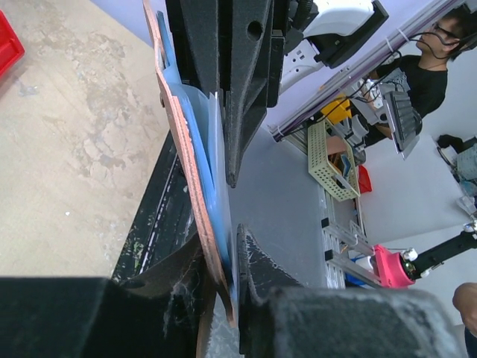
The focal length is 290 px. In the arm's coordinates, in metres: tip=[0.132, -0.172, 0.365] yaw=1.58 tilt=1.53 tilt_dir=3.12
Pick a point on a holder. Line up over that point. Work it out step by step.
Holder: at (186, 149)
Where the gripper would land: (59, 340)
Gap right in the image ≈ -0.047 m, after correcting for the viewing angle (in raw pixels, the point is right of the landing spot)
Gap up in the image ≈ -0.006 m, after correcting for the viewing angle (in raw pixels, the point is above the landing spot)
Image right, in the arm's axes = (cos(yaw), sin(yaw)) = (cos(1.58), sin(1.58)) = (-0.009, 1.000)
Image up, in the arm's axes = (-sin(yaw), cos(yaw)) = (-1.000, -0.009)
Move = gap right × image right + gap up × image up = -0.047 × (-0.009, 1.000) + (-0.006) × (-1.000, -0.009) = (0.006, -0.047) m
Target = tip + move = (0.132, -0.172) + (0.006, -0.047) = (0.138, -0.219) m
Length of the move = √(0.006² + (-0.047)²) = 0.047 m
Already lined up (within 0.02 m)? 0.047 ≥ 0.02, so no
